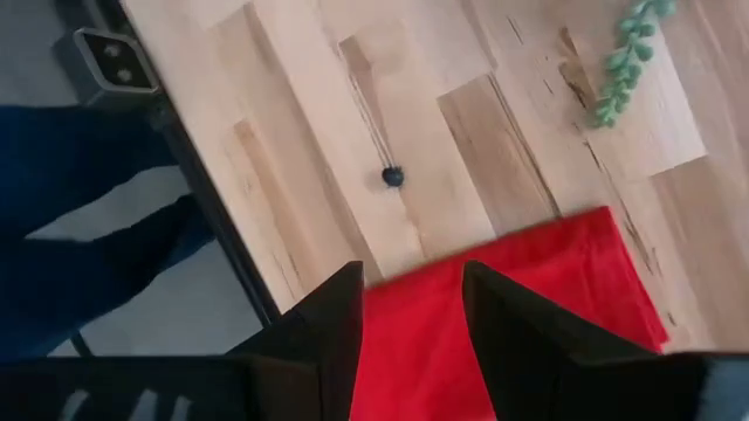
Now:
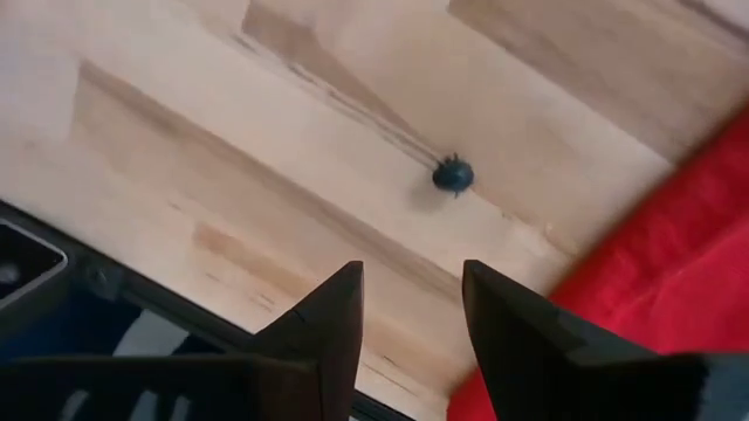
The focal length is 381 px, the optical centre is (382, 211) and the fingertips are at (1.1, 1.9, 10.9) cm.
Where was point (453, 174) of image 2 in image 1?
[393, 175]
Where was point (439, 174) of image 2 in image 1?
[386, 172]
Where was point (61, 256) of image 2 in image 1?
[150, 85]
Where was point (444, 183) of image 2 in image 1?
[386, 177]
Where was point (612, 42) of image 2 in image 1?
[497, 161]
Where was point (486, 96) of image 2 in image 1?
[431, 148]
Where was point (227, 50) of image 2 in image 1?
[326, 48]
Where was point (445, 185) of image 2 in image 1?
[386, 179]
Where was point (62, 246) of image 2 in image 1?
[153, 80]
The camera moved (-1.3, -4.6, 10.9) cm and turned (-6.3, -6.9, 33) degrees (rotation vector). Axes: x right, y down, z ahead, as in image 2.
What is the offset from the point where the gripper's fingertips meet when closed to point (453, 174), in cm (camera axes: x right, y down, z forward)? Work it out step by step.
Match in image 1: (393, 175)
Lens distortion: small
Without the rotation = (393, 175) rotated by (6.3, 6.9, -33) degrees = (403, 121)
Shift in y = 121 - 174 = -53 px
Pixels from centre = 121 - 211 = -90 px
Depth = (focal length * move down - pixels from centre * move ahead) / shift = (381 * (-4.6) - (-90) * 10.9) / (-53) = (-1752.6 - (-981)) / (-53) = -771.6 / (-53) = 14.6 cm
Right of the camera = (x - centre x) * depth / focal length = (453 - 382) * 14.6 / 381 = 2.7 cm
Down from the camera = (y - centre y) * depth / focal length = (174 - 211) * 14.6 / 381 = -1.4 cm
Offset = (right, down, depth) - fingertips = (2.7, -1.4, 14.6) - (1.1, 1.9, 10.9) = (1.6, -3.3, 3.7) cm
Between the fingers? no
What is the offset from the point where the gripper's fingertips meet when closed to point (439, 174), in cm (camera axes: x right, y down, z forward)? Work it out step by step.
Match in image 1: (386, 172)
Lens distortion: small
Without the rotation = (386, 172) rotated by (6.3, 6.9, -33) degrees = (396, 122)
Shift in y = 122 - 174 = -52 px
Pixels from centre = 122 - 211 = -89 px
Depth = (focal length * move down - pixels from centre * move ahead) / shift = (381 * (-4.6) - (-89) * 10.9) / (-52) = (-1752.6 - (-970.1)) / (-52) = -782.5 / (-52) = 15.0 cm
Right of the camera = (x - centre x) * depth / focal length = (439 - 382) * 15.0 / 381 = 2.2 cm
Down from the camera = (y - centre y) * depth / focal length = (174 - 211) * 15.0 / 381 = -1.5 cm
Offset = (right, down, depth) - fingertips = (2.2, -1.5, 15.0) - (1.1, 1.9, 10.9) = (1.1, -3.4, 4.1) cm
Between the fingers? no
